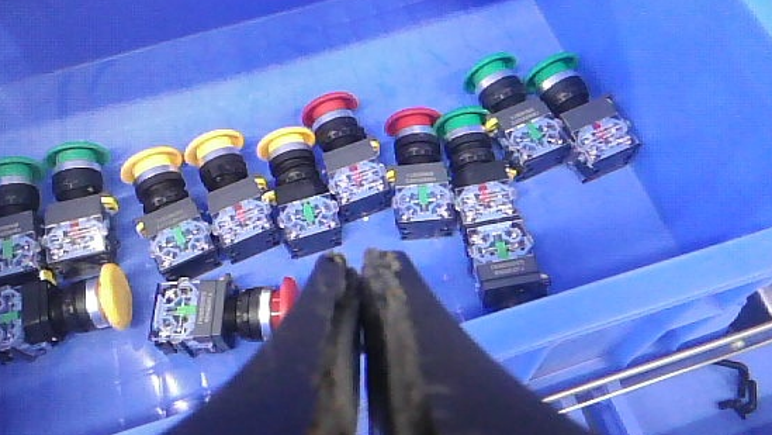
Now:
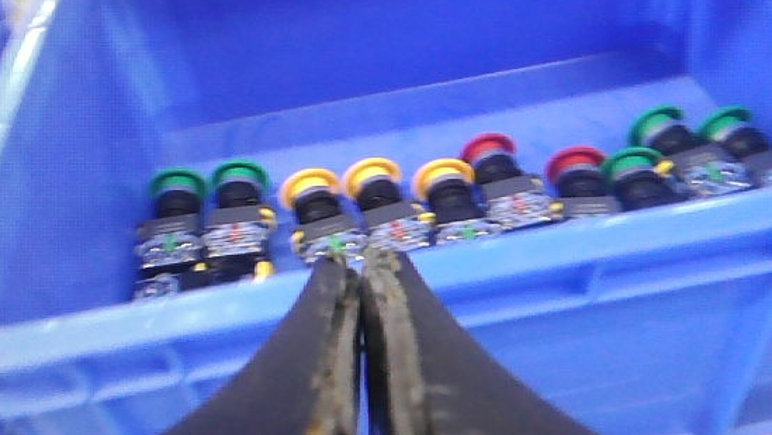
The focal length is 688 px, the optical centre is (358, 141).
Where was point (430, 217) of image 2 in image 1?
[273, 197]
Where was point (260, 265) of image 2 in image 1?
[106, 268]
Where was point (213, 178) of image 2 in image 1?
[47, 161]
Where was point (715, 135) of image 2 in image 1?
[541, 85]
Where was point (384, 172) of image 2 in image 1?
[228, 143]
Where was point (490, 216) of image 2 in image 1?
[329, 190]
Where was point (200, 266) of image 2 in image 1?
[43, 274]
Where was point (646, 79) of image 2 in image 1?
[491, 0]
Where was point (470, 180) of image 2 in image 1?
[312, 148]
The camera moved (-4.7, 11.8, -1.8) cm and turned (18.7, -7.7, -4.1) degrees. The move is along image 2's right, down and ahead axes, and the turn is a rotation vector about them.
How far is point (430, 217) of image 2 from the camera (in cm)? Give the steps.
Same point in image 1: (273, 197)
Lens distortion: small
With the camera's turn undone = (273, 197) rotated by (-18.7, 7.7, 4.1) degrees = (351, 433)
Disparity in y = 433 - 217 = 216 px
Pixels from centre = 433 - 141 = 292 px
Depth = (focal length · move down - pixels from centre · move ahead) / disparity = (688 · 11.8 - 292 · (-1.8)) / 216 = (8118.4 - (-525.6)) / 216 = 8644 / 216 = 40.0 cm
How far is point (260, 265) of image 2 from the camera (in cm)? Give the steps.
Same point in image 1: (106, 268)
Lens distortion: small
With the camera's turn undone = (106, 268) rotated by (-18.7, 7.7, 4.1) degrees = (167, 496)
Disparity in y = 496 - 265 = 231 px
Pixels from centre = 496 - 141 = 355 px
Depth = (focal length · move down - pixels from centre · move ahead) / disparity = (688 · 11.8 - 355 · (-1.8)) / 231 = (8118.4 - (-639)) / 231 = 8757.4 / 231 = 37.9 cm
